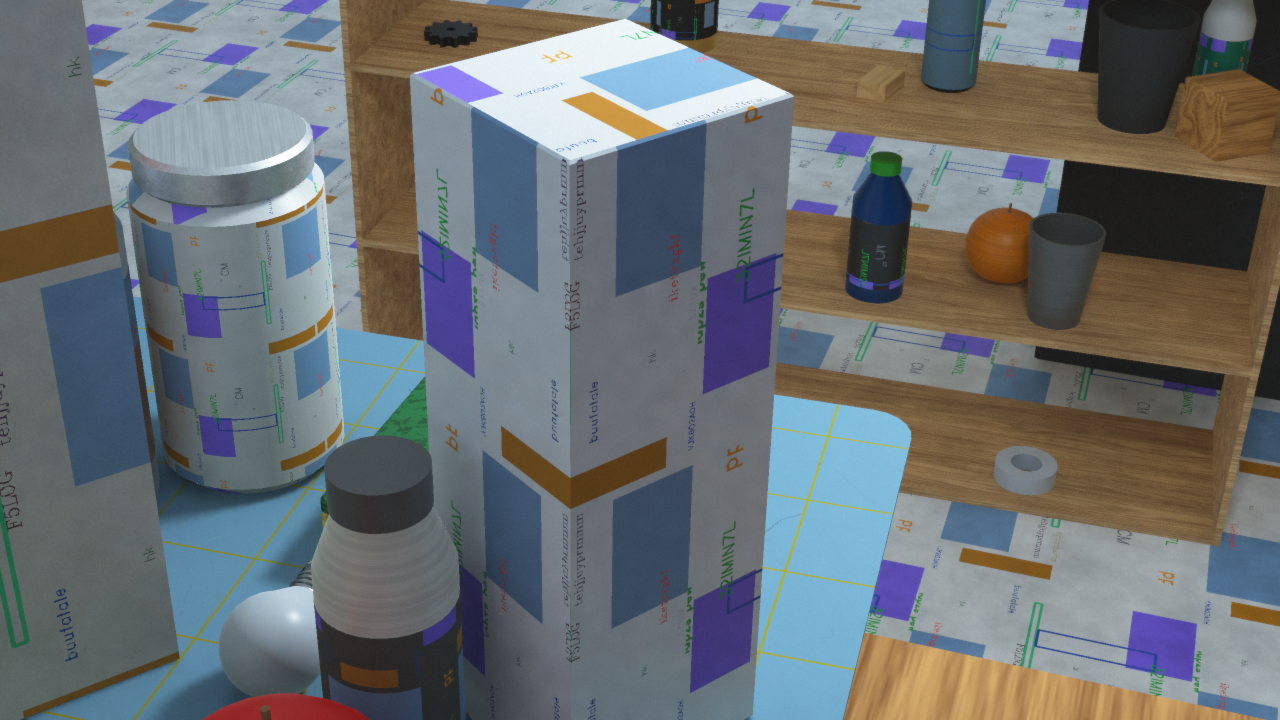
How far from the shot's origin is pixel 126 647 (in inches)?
22.54

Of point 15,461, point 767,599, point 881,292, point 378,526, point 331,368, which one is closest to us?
point 378,526

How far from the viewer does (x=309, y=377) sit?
0.65 metres

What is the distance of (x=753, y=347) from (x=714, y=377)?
1.5cm

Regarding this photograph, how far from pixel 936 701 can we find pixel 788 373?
141.3 cm

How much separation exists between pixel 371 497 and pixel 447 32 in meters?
1.36

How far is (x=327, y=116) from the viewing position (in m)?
2.62

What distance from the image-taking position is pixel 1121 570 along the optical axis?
1.70 meters

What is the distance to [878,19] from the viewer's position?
3024mm

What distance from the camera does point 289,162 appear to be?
2.014ft

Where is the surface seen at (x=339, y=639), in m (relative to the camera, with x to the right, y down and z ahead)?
(-0.086, 0.080, 0.502)

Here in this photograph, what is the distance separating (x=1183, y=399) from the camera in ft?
6.46

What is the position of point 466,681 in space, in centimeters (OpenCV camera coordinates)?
(-5.5, 10.2, 55.9)

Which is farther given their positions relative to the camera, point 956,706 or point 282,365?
point 282,365

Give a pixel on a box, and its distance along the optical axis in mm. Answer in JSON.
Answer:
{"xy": [602, 367], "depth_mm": 457}

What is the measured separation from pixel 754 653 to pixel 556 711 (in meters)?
0.07

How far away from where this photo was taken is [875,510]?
0.67 metres

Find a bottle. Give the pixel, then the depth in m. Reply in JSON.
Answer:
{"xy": [387, 586], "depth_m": 0.491}

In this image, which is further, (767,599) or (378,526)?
(767,599)
